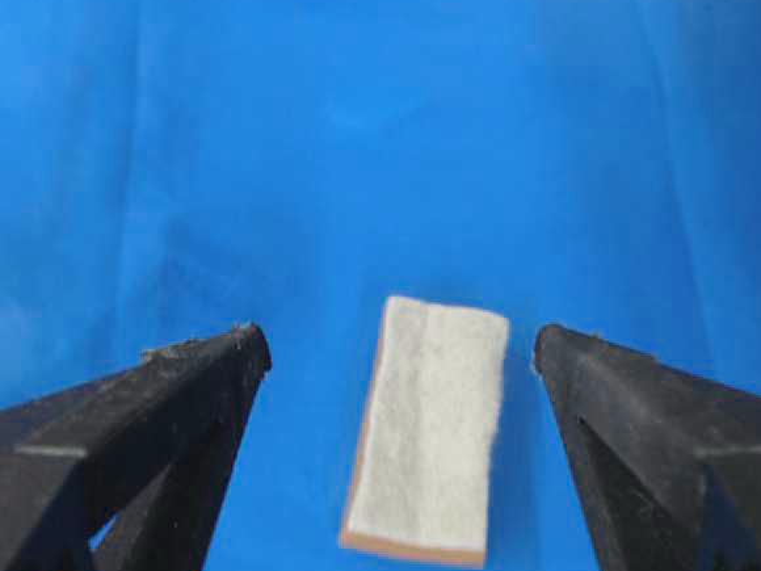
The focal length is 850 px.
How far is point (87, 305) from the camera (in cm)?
39.7
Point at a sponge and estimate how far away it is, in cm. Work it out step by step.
Position in the image: (432, 429)
Edges: (411, 559), (449, 304)
Span in pixels = √((449 − 411)² + (559 − 304)²) = 258 px
True span ≈ 11.0 cm
Distance = focal length × true span / span in pixels = 850 × 11.0 / 258 = 36.2 cm
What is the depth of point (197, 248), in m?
0.415
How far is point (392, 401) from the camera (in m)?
0.360
